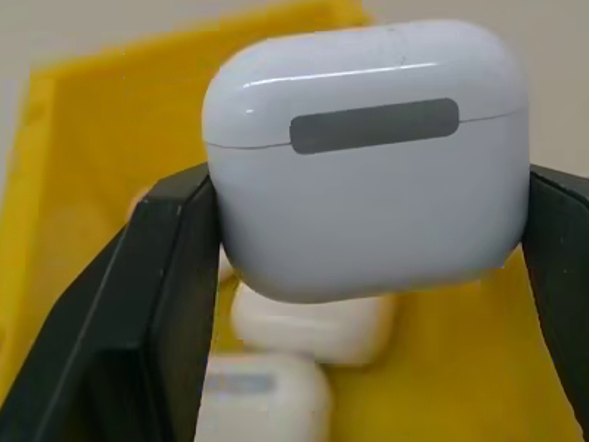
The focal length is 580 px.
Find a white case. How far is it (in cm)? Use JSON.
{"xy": [368, 157], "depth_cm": 8.7}
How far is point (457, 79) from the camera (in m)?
0.085
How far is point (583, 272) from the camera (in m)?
0.075
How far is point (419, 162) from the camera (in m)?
0.087
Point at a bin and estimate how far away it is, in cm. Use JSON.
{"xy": [92, 135], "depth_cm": 19.7}
